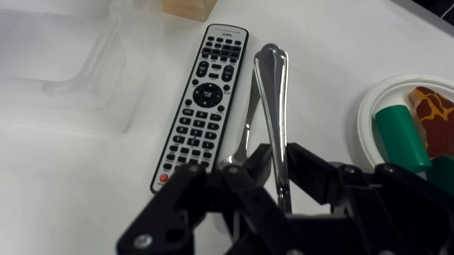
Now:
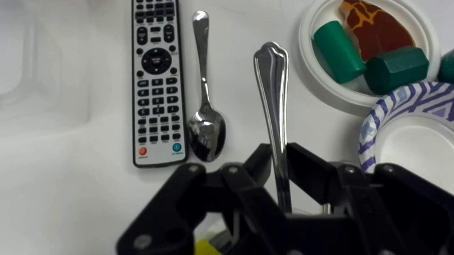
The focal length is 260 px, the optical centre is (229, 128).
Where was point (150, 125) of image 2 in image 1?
[180, 154]
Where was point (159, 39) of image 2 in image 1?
[216, 76]
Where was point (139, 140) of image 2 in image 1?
[164, 166]
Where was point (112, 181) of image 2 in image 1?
[123, 199]
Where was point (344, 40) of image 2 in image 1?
[410, 128]
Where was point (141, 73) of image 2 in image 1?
[189, 102]
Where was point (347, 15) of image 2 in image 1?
[417, 104]
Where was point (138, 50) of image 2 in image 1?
[194, 81]
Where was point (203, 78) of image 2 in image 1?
[247, 125]
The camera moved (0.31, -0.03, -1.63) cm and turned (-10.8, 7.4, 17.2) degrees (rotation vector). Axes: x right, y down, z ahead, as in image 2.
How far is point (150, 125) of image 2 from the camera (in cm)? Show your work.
Match in image 1: (180, 154)
Lens distortion: small
Corrected for the turn = (180, 154) rotated by (10.8, -7.4, -17.2) degrees = (148, 124)
Shift in x = 148 - 150 = -2 px, too small to triangulate
Depth ≈ 24.2 cm
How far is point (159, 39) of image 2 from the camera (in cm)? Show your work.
Match in image 1: (216, 76)
Lens distortion: small
Corrected for the turn = (216, 76) rotated by (10.8, -7.4, -17.2) degrees = (157, 34)
Shift in y = 34 - 39 = -5 px, too small to triangulate
Depth ≈ 26.3 cm
